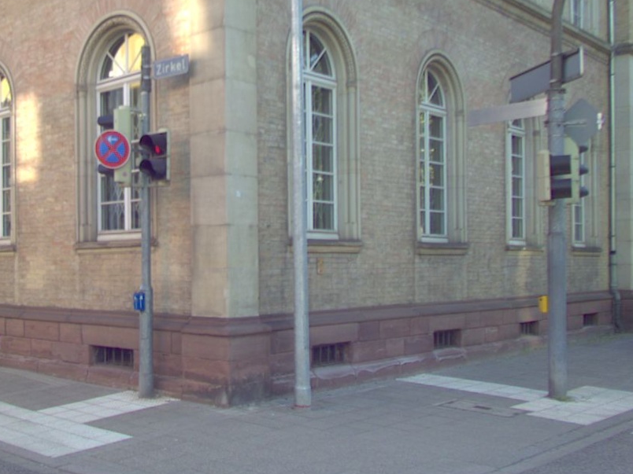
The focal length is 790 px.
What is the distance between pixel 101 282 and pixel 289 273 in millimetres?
2424

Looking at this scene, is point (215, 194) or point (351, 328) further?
point (351, 328)

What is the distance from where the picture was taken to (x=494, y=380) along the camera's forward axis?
38.5 feet

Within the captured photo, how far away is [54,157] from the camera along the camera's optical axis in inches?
407

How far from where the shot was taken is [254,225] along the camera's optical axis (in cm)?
871

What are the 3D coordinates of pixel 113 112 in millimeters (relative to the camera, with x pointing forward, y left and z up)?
(10384, 2714, 1646)

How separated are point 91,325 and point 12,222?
2.39 m

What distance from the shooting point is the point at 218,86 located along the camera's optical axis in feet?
28.0

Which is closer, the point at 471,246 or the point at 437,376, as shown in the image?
the point at 437,376

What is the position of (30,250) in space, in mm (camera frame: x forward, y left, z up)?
(10632, 4033, -172)

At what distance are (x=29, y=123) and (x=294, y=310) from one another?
4654 mm

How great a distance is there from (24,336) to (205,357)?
359cm

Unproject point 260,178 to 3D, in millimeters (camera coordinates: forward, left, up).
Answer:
(8898, 630, 644)

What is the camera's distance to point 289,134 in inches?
371

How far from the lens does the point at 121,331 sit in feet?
30.7

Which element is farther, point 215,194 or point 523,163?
point 523,163

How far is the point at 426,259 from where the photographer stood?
1200 cm

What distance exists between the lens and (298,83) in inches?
332

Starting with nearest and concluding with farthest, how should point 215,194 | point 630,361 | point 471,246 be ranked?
point 215,194 → point 471,246 → point 630,361

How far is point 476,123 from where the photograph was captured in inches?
433

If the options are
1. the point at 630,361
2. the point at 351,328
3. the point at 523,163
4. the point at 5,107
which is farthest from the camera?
the point at 523,163

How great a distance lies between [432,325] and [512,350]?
8.60 ft

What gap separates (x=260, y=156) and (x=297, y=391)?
2.65 m
